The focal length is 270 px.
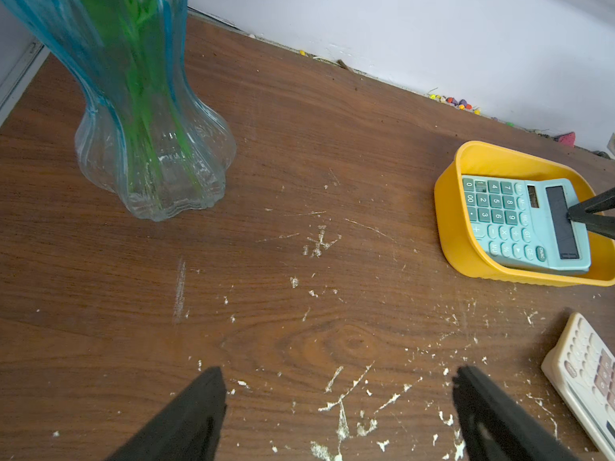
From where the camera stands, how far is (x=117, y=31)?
0.13m

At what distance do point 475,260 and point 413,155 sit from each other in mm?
172

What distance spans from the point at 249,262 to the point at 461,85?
45.0 cm

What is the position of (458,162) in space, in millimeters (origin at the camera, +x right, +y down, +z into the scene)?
(183, -77, 303)

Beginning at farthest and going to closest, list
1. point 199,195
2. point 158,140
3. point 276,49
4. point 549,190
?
point 276,49, point 549,190, point 199,195, point 158,140

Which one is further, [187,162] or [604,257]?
[604,257]

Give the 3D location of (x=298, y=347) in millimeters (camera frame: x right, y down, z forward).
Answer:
(-7, 106, 262)

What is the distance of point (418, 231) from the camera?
1.096 ft

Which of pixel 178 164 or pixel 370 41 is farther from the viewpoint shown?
pixel 370 41

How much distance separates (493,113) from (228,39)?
1.563ft

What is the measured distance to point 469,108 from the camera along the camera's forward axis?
18.67 inches

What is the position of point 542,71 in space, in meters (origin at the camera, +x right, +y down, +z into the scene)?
(0.388, -0.247, 0.400)

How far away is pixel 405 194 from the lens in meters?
0.35

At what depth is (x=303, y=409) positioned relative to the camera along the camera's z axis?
24.6cm

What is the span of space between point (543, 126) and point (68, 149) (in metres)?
0.74

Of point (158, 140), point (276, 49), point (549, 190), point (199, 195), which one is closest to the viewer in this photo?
point (158, 140)

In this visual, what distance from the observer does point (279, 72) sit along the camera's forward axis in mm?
374

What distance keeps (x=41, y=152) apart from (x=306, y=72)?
0.30 metres

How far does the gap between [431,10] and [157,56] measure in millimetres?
377

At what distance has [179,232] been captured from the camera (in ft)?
0.91

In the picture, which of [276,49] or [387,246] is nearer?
[387,246]

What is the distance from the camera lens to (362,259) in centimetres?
30.5

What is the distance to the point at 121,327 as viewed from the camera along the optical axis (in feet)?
0.80
